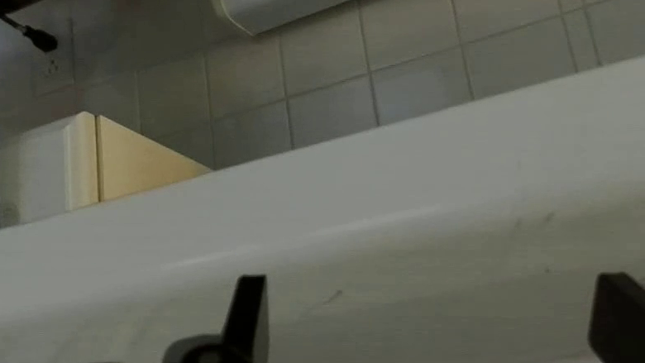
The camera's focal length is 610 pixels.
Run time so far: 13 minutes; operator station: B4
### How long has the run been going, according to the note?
13 minutes

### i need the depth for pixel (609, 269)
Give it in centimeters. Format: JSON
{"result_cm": 21.6}

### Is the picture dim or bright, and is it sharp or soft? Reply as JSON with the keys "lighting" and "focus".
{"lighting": "dim", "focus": "soft"}

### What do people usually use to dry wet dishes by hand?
A dish towel

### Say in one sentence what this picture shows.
A tilted close view of a large, smooth white surface with dark gripper fingers along the bottom and a tiled wall behind it.

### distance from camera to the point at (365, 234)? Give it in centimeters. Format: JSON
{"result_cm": 20.6}

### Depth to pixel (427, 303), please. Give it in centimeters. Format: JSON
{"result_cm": 23.8}

